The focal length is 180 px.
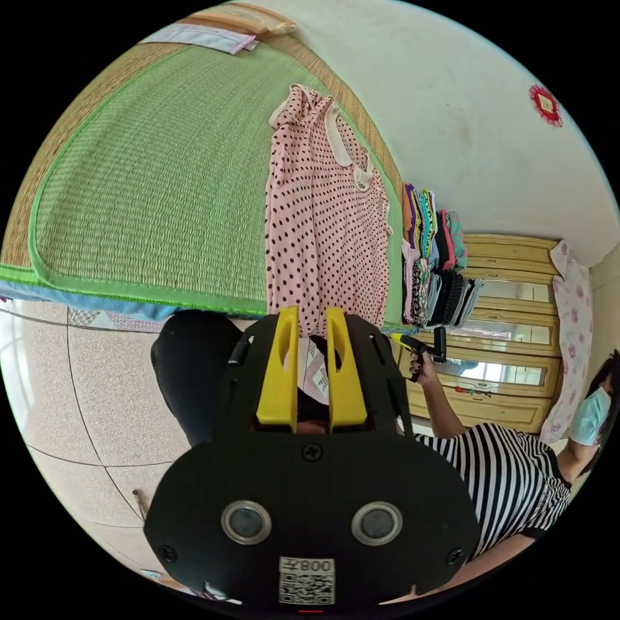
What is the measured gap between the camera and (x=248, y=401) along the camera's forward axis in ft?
0.217

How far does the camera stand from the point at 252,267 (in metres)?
0.278

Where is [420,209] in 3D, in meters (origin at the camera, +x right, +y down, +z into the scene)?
(0.731, -0.722, 0.988)

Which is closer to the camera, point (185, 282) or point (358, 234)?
point (185, 282)

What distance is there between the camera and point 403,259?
1016 millimetres

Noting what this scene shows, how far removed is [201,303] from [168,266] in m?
0.066

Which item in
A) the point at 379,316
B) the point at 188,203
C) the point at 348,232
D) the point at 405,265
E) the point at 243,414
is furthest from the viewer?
the point at 405,265

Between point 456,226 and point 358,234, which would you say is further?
point 456,226

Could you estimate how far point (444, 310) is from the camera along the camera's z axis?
1278 millimetres

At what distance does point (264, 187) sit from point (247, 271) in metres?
0.162

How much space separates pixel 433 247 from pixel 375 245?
1022 millimetres

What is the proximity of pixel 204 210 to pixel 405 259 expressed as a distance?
109.9 cm

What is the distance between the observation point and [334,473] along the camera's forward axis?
4.1cm

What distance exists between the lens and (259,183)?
10.39 inches

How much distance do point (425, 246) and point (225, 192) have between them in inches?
52.52

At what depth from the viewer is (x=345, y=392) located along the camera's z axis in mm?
72

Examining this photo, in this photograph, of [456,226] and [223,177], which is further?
[456,226]

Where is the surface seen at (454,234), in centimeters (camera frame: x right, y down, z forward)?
(120.0, -69.3, 117.8)

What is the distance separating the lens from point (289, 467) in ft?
0.140

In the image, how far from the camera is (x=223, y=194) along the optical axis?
0.220 m

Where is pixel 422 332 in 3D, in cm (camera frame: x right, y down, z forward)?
(113.6, 18.2, 169.1)

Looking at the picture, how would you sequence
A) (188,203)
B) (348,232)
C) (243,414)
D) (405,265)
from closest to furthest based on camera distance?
1. (243,414)
2. (188,203)
3. (348,232)
4. (405,265)

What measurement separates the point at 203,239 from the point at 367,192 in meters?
0.616
